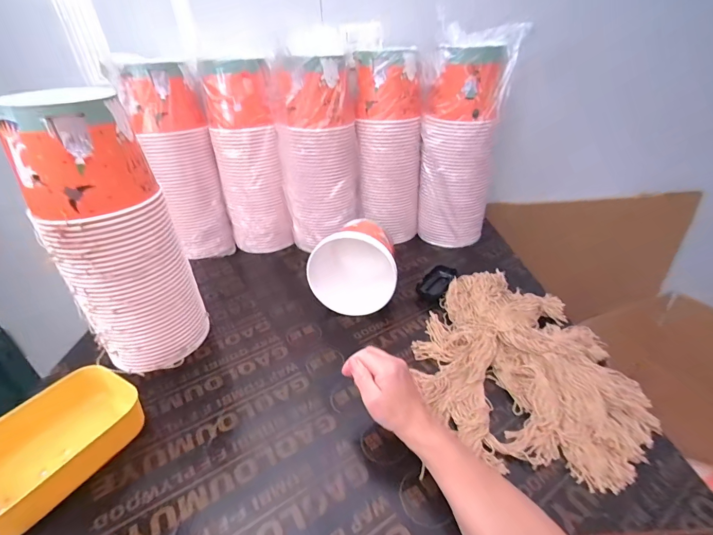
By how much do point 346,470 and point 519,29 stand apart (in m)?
0.833

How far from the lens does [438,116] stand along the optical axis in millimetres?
750

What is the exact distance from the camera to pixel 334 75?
703 millimetres

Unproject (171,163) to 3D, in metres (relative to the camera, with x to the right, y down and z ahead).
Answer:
(-0.409, -0.230, 0.773)

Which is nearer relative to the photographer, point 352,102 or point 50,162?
point 50,162

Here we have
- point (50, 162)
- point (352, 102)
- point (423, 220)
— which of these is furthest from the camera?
point (423, 220)

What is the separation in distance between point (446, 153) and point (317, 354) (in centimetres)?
49.8

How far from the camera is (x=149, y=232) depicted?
50.7 centimetres

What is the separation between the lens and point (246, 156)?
779 mm

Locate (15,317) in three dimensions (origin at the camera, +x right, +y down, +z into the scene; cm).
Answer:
(-119.7, 17.6, 122.7)

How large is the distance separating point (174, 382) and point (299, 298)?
0.267 meters

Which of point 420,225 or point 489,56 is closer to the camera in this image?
point 489,56

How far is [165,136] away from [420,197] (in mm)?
591

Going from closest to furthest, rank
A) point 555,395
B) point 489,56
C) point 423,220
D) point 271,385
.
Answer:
point 555,395 → point 271,385 → point 489,56 → point 423,220

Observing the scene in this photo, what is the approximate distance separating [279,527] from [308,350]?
0.264 meters

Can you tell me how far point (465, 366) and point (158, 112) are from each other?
0.778 m

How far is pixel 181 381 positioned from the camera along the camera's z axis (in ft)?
1.839

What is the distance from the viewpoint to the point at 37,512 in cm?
39.5

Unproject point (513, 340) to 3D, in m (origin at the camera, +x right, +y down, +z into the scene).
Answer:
(0.241, 0.112, 0.537)

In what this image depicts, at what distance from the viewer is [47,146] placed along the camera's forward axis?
39.9 centimetres

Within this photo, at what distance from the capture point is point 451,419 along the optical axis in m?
0.480

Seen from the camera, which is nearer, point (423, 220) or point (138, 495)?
point (138, 495)

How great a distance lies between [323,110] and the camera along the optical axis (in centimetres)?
71.6
